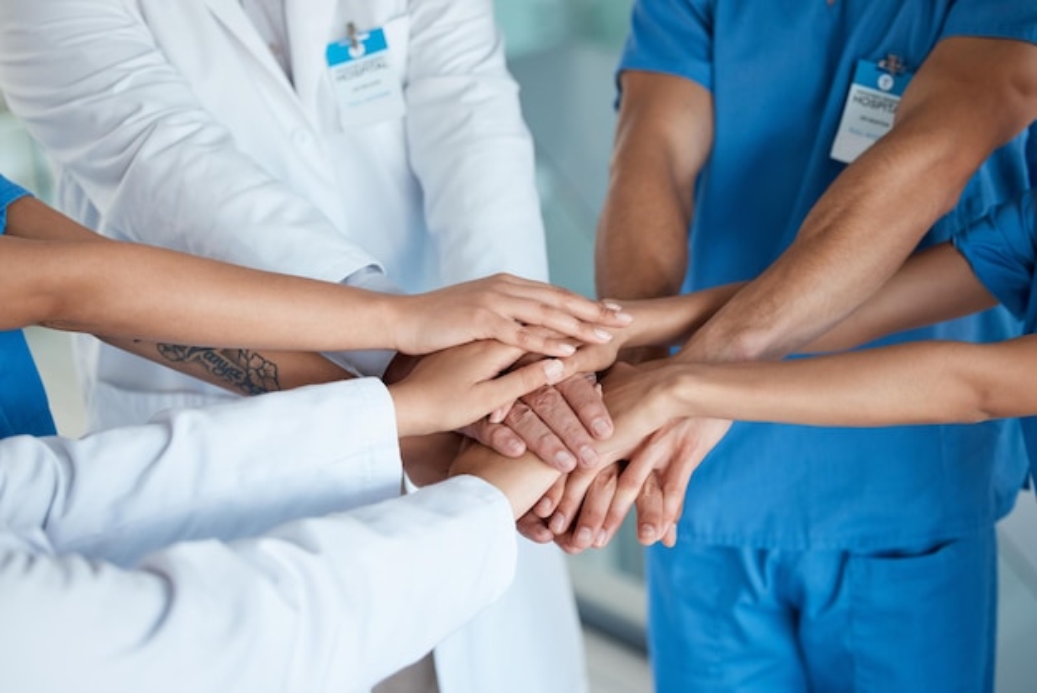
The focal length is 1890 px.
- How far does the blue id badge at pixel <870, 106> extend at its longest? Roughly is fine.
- 0.1 metres
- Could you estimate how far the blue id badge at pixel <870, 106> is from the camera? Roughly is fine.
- 1.6 metres
